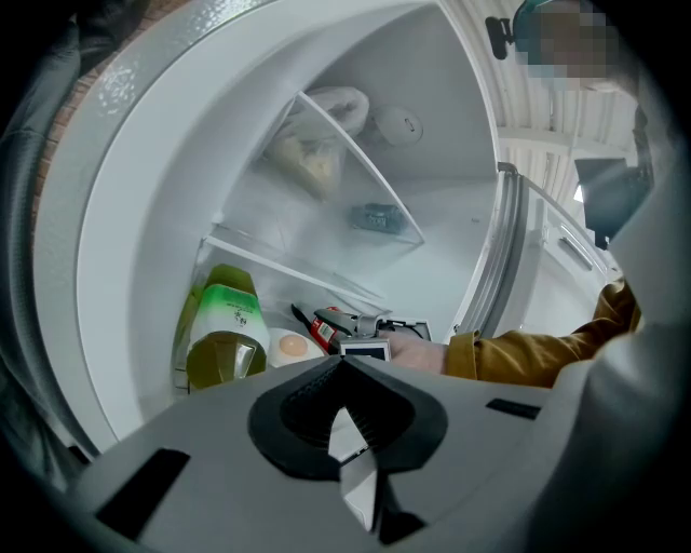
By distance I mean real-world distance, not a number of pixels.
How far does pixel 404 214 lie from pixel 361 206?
22.1 cm

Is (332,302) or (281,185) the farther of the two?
(332,302)

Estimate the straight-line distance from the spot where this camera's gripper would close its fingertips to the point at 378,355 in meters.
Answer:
0.052

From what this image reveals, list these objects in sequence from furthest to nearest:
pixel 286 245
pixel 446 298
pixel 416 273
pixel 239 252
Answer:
pixel 286 245 > pixel 416 273 > pixel 446 298 > pixel 239 252

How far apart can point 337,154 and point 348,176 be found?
140 millimetres

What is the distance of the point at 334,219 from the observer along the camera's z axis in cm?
53.3

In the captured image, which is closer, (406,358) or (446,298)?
(406,358)

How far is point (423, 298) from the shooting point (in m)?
0.361

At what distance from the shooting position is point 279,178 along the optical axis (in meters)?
0.386

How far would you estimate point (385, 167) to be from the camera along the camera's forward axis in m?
0.471

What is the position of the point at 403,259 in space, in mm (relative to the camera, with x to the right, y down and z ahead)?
(163, -45, 427)

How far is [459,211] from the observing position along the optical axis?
349 millimetres

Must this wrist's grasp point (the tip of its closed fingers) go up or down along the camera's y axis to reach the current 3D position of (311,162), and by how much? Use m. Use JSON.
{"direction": "up", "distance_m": 0.316}

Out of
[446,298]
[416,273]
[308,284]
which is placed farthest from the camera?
[308,284]

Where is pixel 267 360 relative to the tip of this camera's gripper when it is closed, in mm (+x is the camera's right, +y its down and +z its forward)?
(-92, 40, 50)

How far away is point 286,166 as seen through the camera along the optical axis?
1.141 ft

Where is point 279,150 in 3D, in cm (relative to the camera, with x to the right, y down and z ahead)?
(-14.3, -28.1, 29.6)

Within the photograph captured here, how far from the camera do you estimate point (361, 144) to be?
0.401m

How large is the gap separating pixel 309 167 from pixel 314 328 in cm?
38.5

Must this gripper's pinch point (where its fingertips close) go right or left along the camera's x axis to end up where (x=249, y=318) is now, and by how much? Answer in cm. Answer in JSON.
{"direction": "left", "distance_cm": 11.0}

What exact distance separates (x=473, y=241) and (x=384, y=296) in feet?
0.851

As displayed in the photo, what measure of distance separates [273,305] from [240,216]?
271 mm

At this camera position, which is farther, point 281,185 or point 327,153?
point 281,185

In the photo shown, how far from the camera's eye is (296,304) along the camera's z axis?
509 mm

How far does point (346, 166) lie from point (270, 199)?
10.28 inches

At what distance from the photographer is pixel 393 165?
0.447 metres

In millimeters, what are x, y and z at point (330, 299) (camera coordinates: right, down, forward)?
(-43, 81, 560)
